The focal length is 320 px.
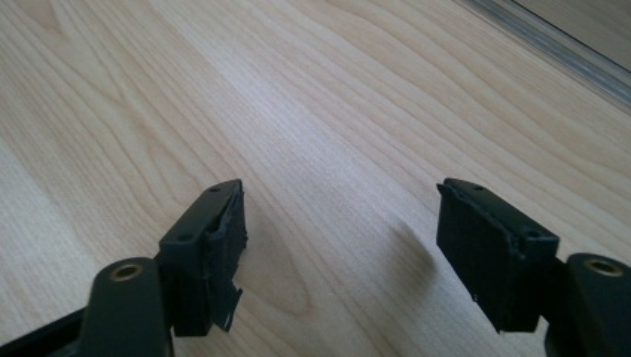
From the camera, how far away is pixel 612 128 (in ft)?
0.468

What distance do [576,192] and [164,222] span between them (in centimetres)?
15.4

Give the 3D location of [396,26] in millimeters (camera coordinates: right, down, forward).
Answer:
(40, -75, 159)

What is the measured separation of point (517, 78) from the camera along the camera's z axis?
15.1cm

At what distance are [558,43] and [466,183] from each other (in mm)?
133

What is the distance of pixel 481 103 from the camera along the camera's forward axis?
14.2 centimetres

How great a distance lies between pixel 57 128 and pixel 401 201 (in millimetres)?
129

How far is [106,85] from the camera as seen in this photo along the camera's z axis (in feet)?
0.420

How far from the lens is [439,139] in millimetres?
131

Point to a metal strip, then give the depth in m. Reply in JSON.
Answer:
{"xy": [549, 40], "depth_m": 0.164}

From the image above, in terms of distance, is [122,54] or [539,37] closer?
[122,54]

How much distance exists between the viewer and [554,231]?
0.388 ft

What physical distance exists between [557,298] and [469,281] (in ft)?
0.064

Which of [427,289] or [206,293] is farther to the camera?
[427,289]

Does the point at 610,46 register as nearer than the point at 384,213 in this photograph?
No

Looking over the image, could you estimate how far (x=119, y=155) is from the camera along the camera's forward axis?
0.116 m

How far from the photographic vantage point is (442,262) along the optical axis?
11.0cm

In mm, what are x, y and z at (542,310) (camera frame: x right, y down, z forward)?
(46, 27, 65)
